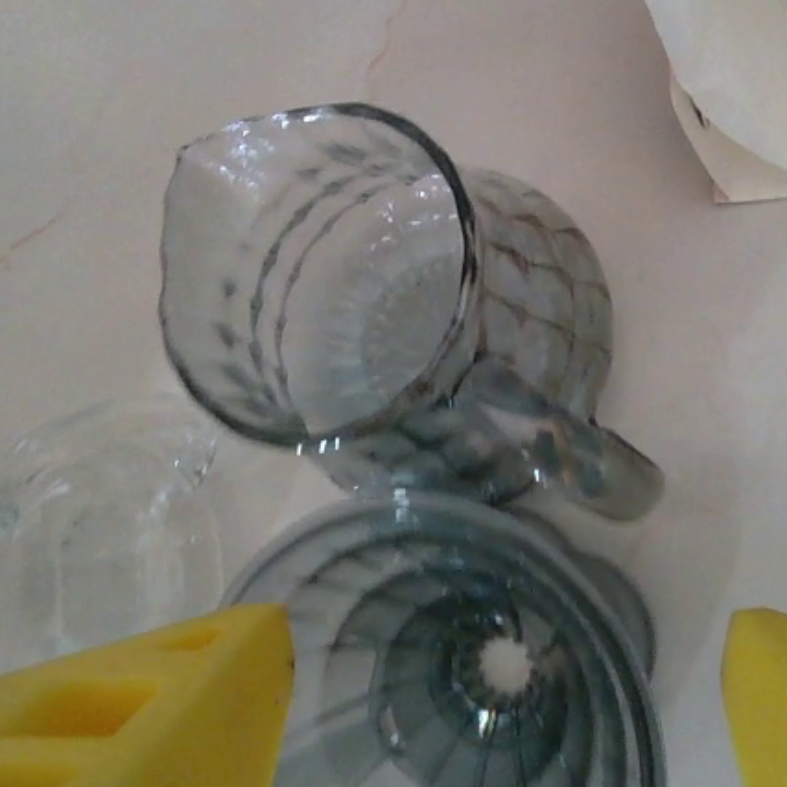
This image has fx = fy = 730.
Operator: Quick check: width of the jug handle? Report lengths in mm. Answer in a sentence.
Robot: Width-wise, the jug handle comes in at 15mm.
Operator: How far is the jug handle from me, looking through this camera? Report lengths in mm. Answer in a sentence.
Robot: The depth of the jug handle is 149mm.
